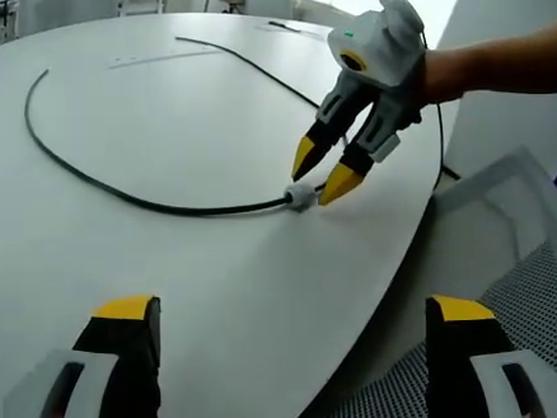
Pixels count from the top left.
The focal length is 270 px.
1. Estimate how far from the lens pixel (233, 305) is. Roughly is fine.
That's 19cm.
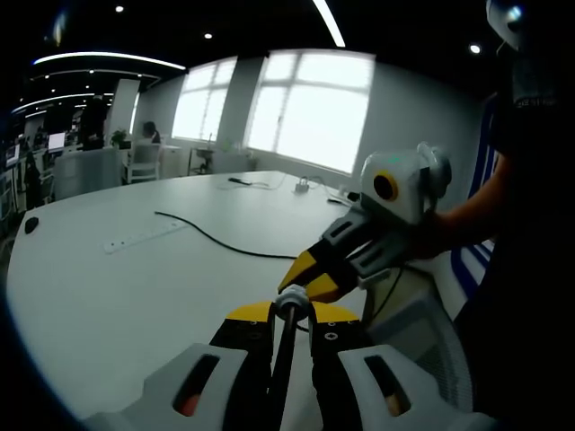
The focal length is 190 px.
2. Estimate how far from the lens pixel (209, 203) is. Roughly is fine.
That's 80cm.
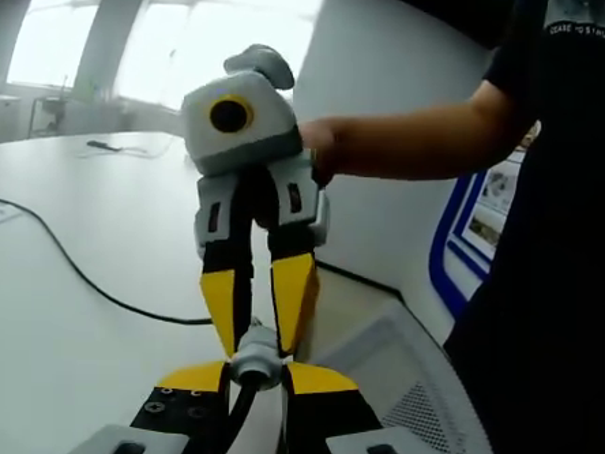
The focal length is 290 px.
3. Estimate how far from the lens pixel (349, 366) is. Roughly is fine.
That's 31cm.
